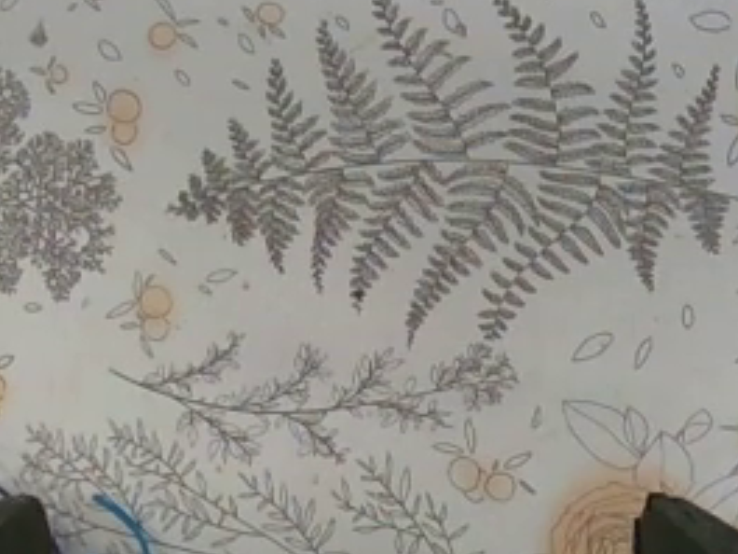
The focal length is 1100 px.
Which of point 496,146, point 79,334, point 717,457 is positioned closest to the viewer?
point 717,457

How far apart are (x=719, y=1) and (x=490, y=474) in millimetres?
141

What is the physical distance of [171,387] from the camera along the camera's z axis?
326mm

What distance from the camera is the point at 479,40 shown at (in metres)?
0.314

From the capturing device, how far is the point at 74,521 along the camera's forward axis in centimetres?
32.9

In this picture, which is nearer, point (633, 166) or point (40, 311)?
point (633, 166)

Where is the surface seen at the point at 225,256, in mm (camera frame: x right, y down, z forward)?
(-42, -6, 325)

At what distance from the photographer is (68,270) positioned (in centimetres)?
33.6

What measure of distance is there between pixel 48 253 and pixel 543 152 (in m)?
0.151

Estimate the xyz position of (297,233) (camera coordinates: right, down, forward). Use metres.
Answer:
(-0.021, -0.012, 0.321)

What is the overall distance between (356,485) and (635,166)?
0.117 m

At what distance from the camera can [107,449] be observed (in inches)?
12.93

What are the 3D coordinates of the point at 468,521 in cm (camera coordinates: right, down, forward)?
(2.8, 6.8, 30.3)

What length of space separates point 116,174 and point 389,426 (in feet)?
0.369

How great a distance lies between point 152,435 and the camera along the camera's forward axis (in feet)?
1.068

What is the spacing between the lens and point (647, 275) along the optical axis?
0.979ft

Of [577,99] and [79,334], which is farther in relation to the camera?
[79,334]

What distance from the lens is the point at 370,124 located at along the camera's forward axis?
0.319 meters

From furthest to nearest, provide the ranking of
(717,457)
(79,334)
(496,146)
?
(79,334) > (496,146) > (717,457)

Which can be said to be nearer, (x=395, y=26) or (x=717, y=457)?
(x=717, y=457)

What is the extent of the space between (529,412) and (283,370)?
0.235ft

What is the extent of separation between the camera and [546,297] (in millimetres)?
304

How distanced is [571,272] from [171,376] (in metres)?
0.120
